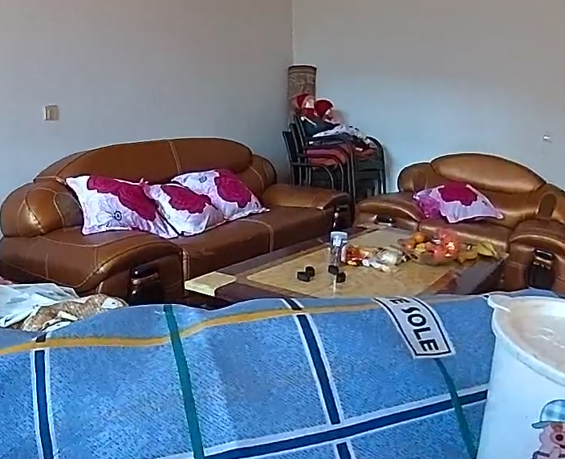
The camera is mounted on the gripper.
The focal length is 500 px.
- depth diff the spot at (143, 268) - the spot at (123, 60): -96 centimetres
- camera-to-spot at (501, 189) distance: 331 centimetres
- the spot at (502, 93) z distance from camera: 357 centimetres
